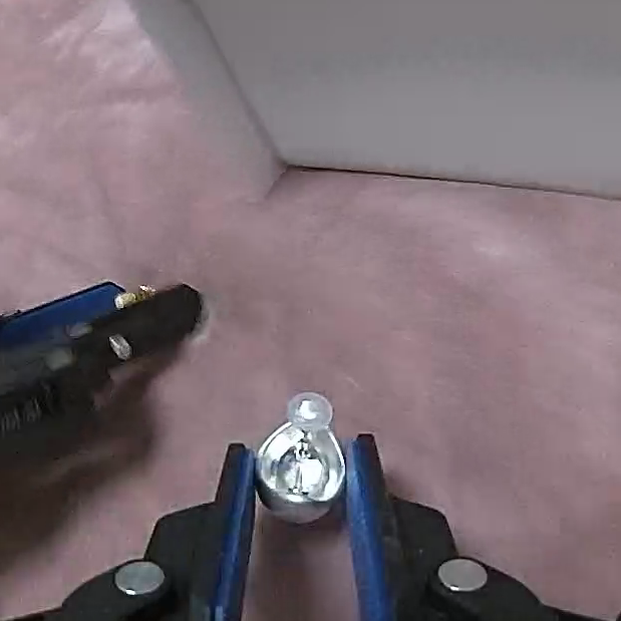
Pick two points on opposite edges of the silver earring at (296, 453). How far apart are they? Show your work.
Physical span: about 2.2 cm
Endpoints: (287, 417), (313, 522)
Apparent span = sqrt((313 - 287)^2 + (522 - 417)^2) = 108 px
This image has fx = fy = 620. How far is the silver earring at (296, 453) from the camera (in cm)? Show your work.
Depth = focal length * physical span / apparent span = 620 * 2.2 / 108 = 12.6 cm
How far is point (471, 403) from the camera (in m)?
0.136
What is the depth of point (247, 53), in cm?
17.4
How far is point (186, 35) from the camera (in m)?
0.173
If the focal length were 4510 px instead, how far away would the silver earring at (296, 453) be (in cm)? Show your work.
Depth = focal length * physical span / apparent span = 4510 * 2.2 / 108 = 91.9 cm
